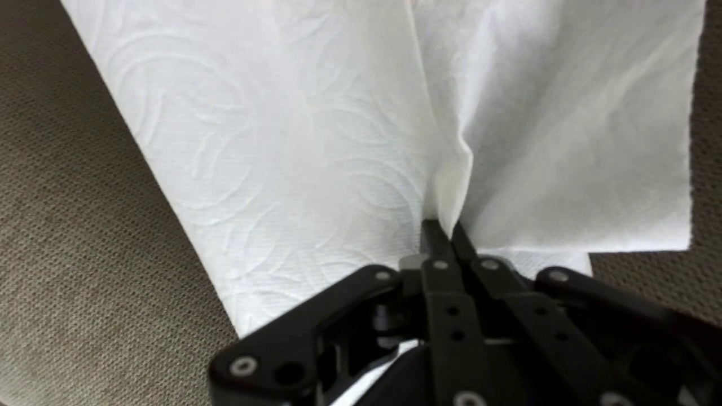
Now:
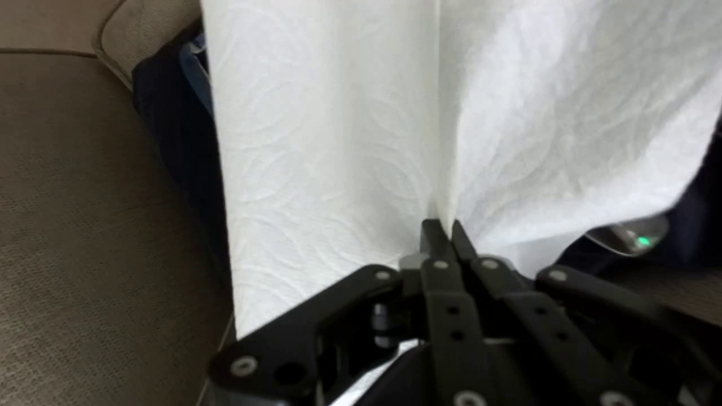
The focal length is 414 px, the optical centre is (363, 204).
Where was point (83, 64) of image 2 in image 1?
out of view
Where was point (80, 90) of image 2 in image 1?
out of view
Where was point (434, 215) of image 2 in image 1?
moved
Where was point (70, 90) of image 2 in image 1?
out of view
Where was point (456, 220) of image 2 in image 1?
moved
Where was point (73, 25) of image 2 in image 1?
out of view
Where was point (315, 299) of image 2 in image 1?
on the gripper
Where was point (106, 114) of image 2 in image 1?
out of view
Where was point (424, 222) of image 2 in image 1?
moved
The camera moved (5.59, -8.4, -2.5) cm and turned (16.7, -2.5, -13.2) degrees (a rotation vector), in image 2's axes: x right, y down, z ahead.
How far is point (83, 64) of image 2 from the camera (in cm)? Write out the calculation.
In image 1: out of view, so can't triangulate
Depth by eye ≈ 48.4 cm
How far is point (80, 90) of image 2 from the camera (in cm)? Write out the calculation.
In image 1: out of view, so can't triangulate
Depth by eye ≈ 44.7 cm
